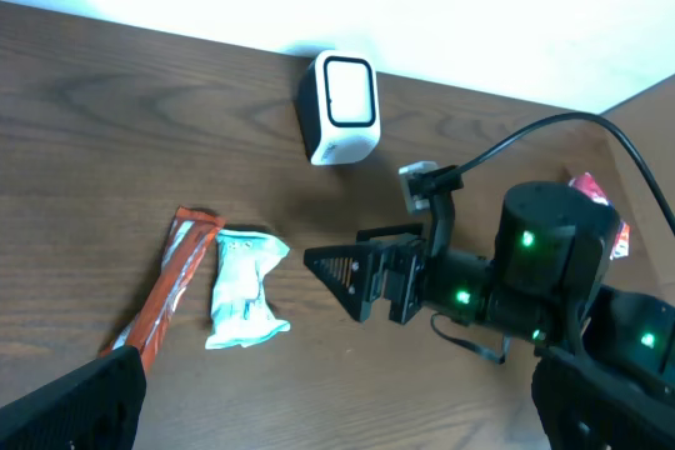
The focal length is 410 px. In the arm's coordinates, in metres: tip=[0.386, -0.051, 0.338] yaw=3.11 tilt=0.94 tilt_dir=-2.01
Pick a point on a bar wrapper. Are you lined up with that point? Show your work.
Bar wrapper: at (198, 225)
Spot straight below the gripper: (156, 379)
Gap right in the image ≈ 0.012 m
Gap up in the image ≈ 0.149 m
Image right, in the arm's axes = (cos(yaw), sin(yaw)) = (cos(3.11), sin(3.11)) = (-1.000, 0.032)
Image up, in the arm's axes = (-sin(yaw), cos(yaw)) = (-0.032, -1.000)
Move = gap right × image right + gap up × image up = 0.012 × (-1.000, 0.032) + 0.149 × (-0.032, -1.000) = (-0.017, -0.149) m
New position = tip + move = (0.386, -0.051) + (-0.017, -0.149) = (0.369, -0.200) m
Length of the move = √((-0.017)² + (-0.149)²) = 0.150 m
Lined up (within 0.02 m)? 0.150 ≥ 0.02, so no
